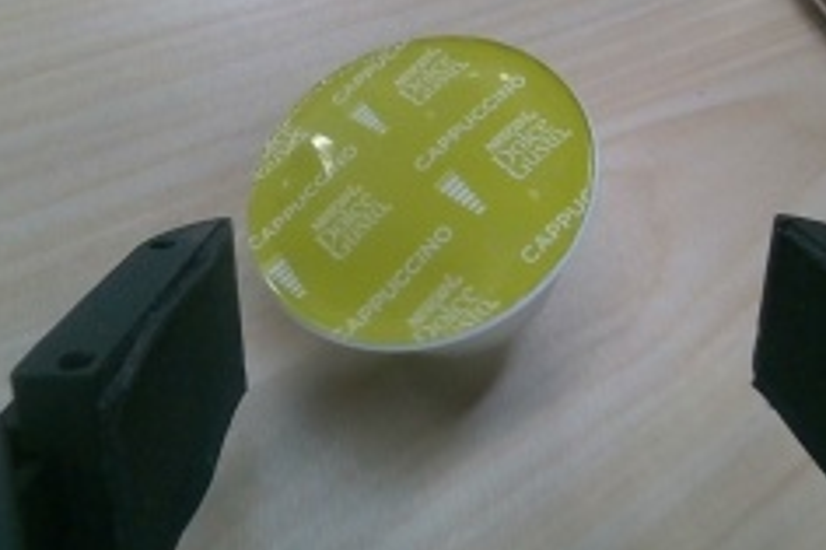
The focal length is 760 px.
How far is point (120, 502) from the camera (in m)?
0.066
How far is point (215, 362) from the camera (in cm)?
8.8
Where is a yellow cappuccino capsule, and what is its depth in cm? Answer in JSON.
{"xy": [425, 180], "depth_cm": 11.3}
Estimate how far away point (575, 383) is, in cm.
14.3
